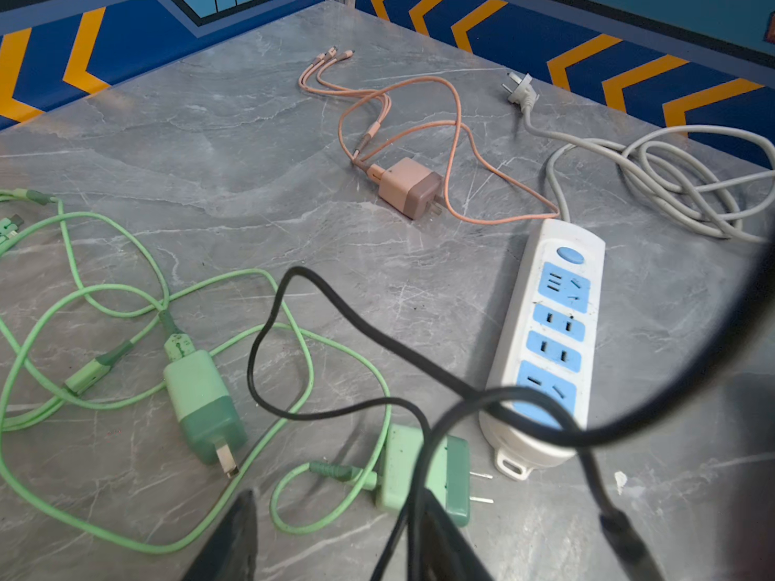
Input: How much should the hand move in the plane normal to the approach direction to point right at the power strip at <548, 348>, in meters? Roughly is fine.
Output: You'd move 0.14 m to the right and 0.04 m down.
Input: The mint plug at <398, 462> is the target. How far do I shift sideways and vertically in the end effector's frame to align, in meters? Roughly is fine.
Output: Aligning the claw with the mint plug at <398, 462> in the gripper's own frame takes 0.03 m to the right and 0.06 m down.
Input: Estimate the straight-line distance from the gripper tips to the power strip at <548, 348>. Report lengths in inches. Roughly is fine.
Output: Looks like 7 in.
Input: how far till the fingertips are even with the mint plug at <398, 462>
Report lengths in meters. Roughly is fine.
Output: Around 0.07 m to go.
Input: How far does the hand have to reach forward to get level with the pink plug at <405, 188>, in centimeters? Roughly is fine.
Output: It's 26 cm.
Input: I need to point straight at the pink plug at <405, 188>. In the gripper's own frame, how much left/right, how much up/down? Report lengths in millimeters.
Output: Aligning the claw with the pink plug at <405, 188> in the gripper's frame takes 59 mm to the right and 35 mm up.
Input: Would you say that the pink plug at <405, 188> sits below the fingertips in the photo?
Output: No.
